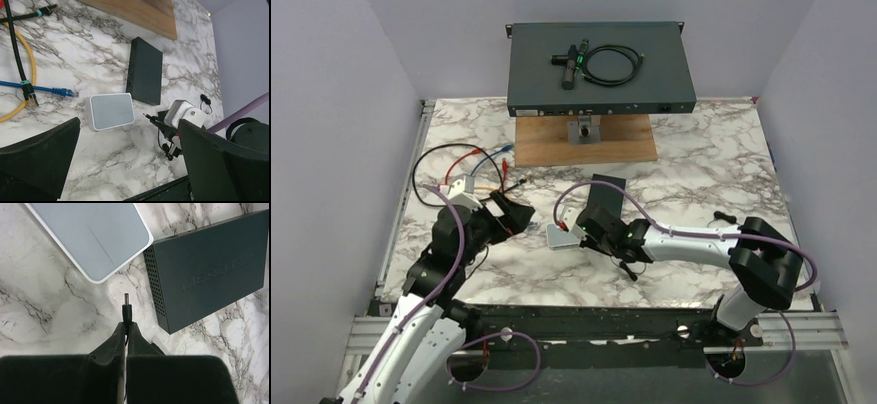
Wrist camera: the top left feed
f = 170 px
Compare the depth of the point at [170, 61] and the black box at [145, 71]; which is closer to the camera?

The black box at [145, 71]

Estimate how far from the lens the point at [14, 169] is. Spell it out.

Seven centimetres

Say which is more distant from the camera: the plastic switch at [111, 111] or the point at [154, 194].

The point at [154, 194]

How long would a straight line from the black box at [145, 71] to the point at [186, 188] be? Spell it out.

Thirty-eight centimetres

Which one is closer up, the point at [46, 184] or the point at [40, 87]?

The point at [46, 184]

